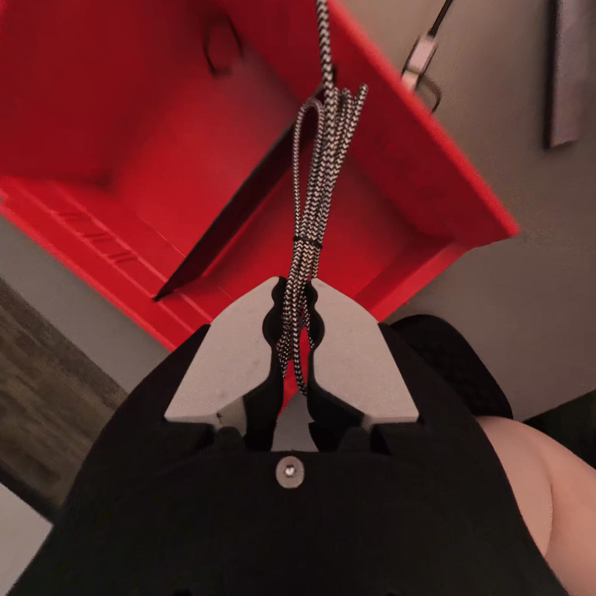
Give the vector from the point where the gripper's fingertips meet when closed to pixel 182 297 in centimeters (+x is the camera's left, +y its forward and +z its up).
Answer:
(10.2, 7.9, -0.8)

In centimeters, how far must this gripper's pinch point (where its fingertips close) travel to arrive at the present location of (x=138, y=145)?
22.3

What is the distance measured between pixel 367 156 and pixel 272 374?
0.19 metres

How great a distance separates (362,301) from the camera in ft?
0.78

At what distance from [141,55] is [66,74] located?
0.187 ft

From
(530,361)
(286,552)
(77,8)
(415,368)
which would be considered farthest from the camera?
(530,361)

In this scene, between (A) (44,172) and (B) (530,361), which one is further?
(B) (530,361)

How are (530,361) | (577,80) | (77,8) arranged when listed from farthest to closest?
(530,361)
(577,80)
(77,8)

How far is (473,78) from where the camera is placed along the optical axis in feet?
0.65

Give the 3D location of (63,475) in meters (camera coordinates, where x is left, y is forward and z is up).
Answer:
(1.472, 1.569, -1.111)

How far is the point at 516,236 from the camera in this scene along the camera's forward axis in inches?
9.00

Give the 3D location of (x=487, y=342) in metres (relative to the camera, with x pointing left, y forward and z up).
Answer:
(-0.198, 0.262, -0.047)

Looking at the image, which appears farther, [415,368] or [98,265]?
[98,265]

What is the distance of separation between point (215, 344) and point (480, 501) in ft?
0.25

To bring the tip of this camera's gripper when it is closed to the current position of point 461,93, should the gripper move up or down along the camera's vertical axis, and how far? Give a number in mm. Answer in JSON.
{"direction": "up", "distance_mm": 155}

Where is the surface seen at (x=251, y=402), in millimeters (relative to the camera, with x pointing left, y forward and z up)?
(13, 68, -28)

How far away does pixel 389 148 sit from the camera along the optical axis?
0.17m

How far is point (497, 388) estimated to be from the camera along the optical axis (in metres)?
0.26

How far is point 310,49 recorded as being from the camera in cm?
14.9

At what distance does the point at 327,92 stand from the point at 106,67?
0.18 m

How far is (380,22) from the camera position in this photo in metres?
0.19

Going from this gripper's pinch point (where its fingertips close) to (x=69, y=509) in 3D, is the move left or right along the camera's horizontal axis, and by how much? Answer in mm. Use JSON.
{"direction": "left", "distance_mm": 44}

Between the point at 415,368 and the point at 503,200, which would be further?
the point at 503,200

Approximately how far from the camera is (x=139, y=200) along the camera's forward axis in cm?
25.3

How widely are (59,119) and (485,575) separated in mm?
300

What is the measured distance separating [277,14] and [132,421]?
0.714 feet

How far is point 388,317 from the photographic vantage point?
0.27m
